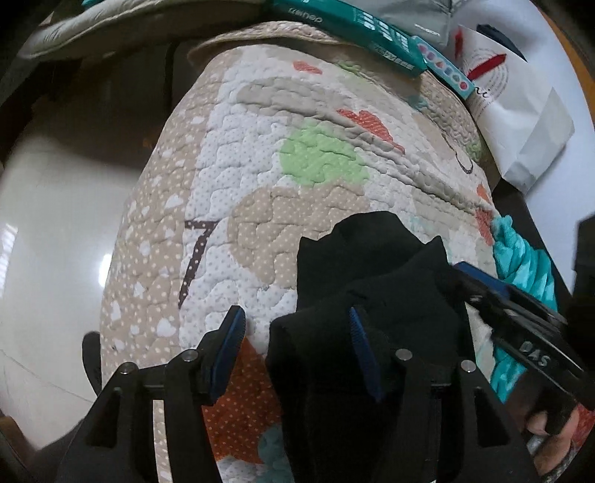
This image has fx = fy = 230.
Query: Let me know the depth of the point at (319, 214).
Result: 18.2 centimetres
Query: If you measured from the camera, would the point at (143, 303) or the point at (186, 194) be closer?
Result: The point at (143, 303)
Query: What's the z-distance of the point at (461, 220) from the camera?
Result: 30.9 centimetres
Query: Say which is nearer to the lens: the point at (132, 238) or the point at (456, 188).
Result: The point at (132, 238)
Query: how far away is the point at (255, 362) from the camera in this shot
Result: 13.2 centimetres
